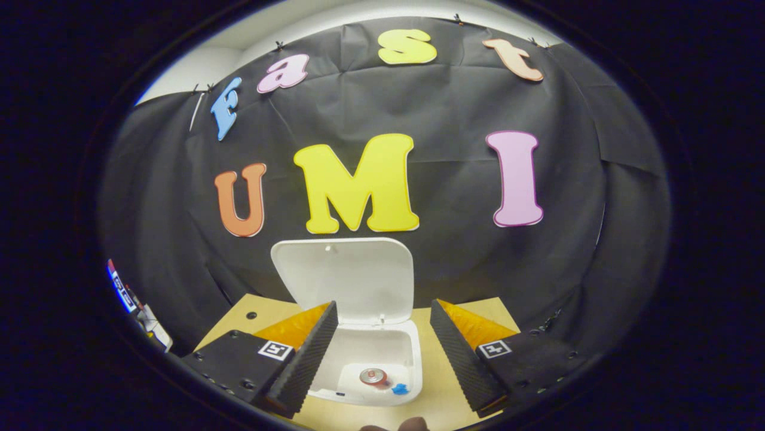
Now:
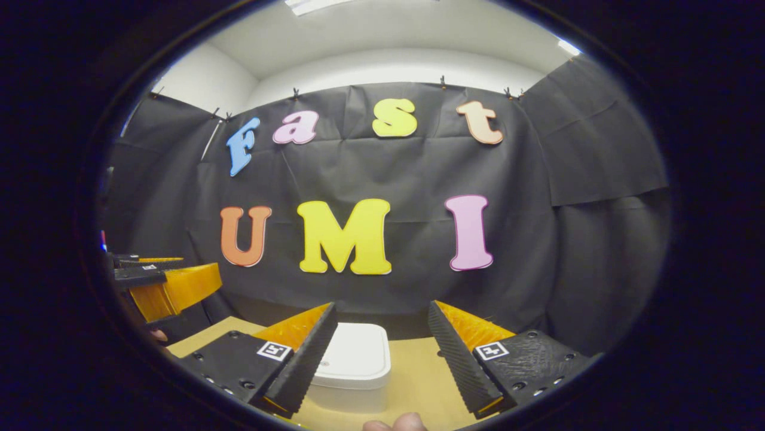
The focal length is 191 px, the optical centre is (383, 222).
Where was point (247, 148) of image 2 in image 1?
[231, 108]
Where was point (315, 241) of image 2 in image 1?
[321, 194]
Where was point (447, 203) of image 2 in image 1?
[488, 139]
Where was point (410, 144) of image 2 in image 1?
[432, 71]
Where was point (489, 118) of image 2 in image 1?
[522, 56]
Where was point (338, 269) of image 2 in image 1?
[352, 227]
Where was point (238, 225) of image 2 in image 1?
[233, 191]
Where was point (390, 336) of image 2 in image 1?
[419, 303]
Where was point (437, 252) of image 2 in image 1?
[477, 202]
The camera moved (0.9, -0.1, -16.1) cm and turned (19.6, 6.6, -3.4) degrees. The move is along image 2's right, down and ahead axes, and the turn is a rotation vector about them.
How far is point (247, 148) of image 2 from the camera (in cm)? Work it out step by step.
Match in image 1: (231, 108)
Lens distortion: too large to triangulate
Depth by eye ≈ 74.7 cm
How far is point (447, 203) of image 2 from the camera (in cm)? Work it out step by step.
Match in image 1: (488, 139)
Lens distortion: too large to triangulate
Depth by eye ≈ 65.9 cm
